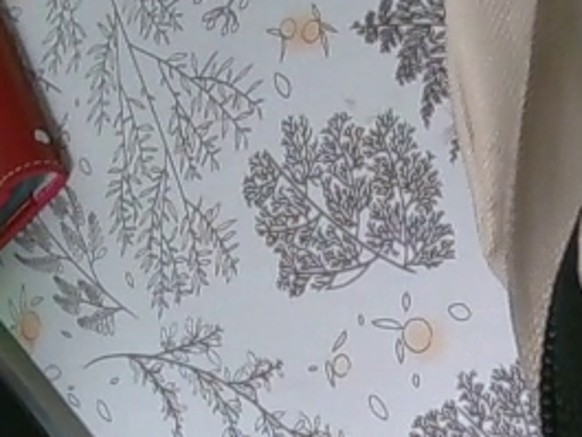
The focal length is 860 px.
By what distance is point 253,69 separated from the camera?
27.1cm

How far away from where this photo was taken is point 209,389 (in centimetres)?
26.4

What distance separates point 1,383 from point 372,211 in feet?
0.567

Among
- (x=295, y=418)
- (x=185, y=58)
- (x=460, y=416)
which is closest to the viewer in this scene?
(x=460, y=416)

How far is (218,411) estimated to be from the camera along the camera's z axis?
0.260 metres

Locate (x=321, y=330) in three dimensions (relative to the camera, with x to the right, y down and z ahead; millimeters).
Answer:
(9, 31, 240)

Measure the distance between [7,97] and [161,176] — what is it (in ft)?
0.247

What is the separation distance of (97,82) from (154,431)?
0.403 feet

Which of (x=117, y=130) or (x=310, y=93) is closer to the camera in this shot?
(x=310, y=93)

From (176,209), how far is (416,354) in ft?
0.333

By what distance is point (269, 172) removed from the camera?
10.26 inches

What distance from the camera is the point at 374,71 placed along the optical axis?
241mm

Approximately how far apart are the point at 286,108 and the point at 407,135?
4.4 centimetres

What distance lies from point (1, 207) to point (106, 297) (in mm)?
53

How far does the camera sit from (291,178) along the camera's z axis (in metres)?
0.255

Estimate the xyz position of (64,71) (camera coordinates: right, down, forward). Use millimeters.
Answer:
(-78, -51, 332)

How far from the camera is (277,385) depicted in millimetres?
247

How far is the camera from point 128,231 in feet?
0.978

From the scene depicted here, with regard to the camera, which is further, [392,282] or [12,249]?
[12,249]

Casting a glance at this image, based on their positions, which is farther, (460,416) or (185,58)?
(185,58)

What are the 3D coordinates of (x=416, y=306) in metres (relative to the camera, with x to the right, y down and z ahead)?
(0.033, 0.023, 0.221)

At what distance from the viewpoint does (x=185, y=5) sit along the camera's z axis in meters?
0.295

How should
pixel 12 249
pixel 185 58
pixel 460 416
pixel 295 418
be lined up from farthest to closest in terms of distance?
pixel 12 249 → pixel 185 58 → pixel 295 418 → pixel 460 416
